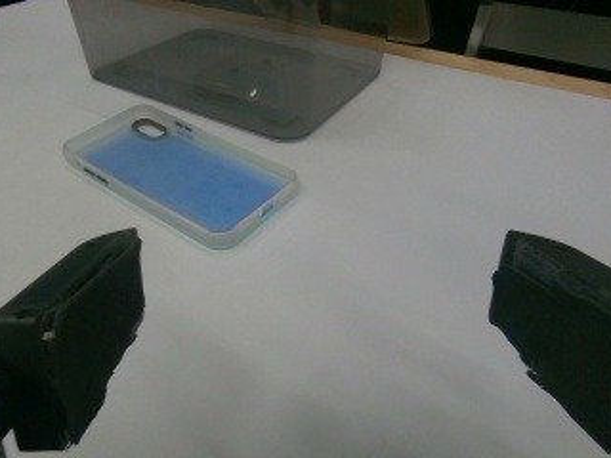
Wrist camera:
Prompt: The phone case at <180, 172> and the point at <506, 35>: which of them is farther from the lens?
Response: point at <506, 35>

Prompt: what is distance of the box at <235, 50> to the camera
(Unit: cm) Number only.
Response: 26.3

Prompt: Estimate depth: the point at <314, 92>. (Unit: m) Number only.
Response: 0.278

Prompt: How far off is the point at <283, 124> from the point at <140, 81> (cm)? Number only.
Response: 13.6

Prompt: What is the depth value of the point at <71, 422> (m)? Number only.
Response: 0.063

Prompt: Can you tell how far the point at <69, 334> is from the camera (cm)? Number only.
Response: 6.2

